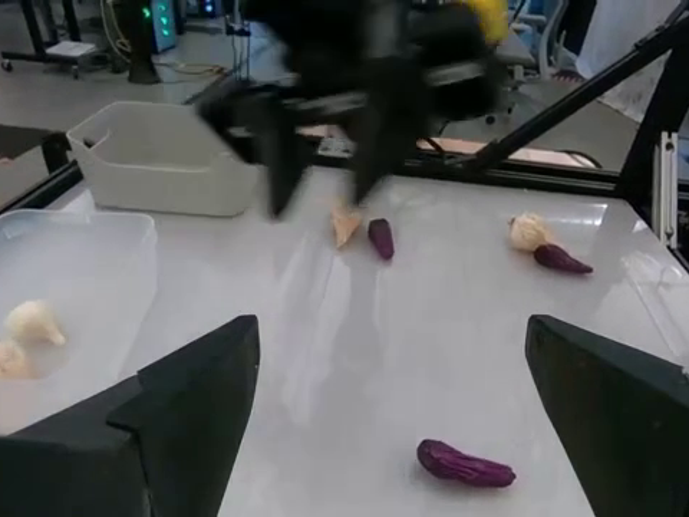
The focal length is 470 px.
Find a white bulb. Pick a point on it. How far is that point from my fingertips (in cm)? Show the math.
Where the fingertips would meet: pixel (394, 344), depth ≈ 11.0 cm
White bulb: pixel (530, 234), depth ≈ 50.9 cm
Forward = object depth - fingertip depth = 50.9 - 11.0 = 39.9 cm
Right of the fingertips ≈ 18.6 cm
Down from the fingertips ≈ -5.0 cm
Total distance = sqrt(forward^2 + right^2 + down^2) = sqrt(39.9^2 + 18.6^2 + (-5.0)^2) = 44.3 cm
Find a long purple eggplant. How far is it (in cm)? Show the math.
Pixel: (448, 464)
Edge pixels: (416, 451), (508, 484)
Size in pixels = sqrt((508 - 416)^2 + (484 - 451)^2) = 98 px
Real size ≈ 5.9 cm
Depth = focal length * real size / size in pixels = 470 * 5.9 / 98 = 28.3 cm
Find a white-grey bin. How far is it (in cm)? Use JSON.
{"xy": [148, 180], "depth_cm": 50.5}
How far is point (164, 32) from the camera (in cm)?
395.5
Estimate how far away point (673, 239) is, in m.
0.570
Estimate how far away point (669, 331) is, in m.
0.426
